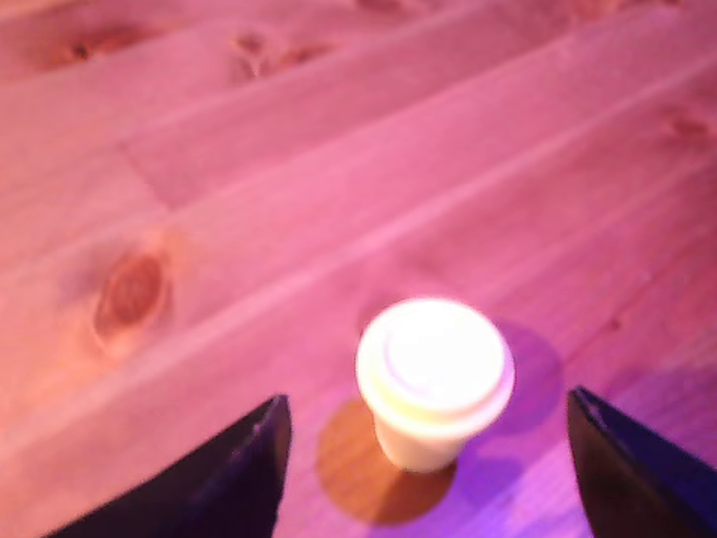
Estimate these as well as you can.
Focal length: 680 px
Camera distance of the small off-white tapered coffee capsule? Measure in centimeters. No need to be exact.
15
How far does the camera sit from the surface at (x=637, y=82)? Measure in centimeters. No need to be exact.
30
Checking: how far is the surface at (x=94, y=110) from my camera right now? Measure in centimeters. No need to be exact.
27
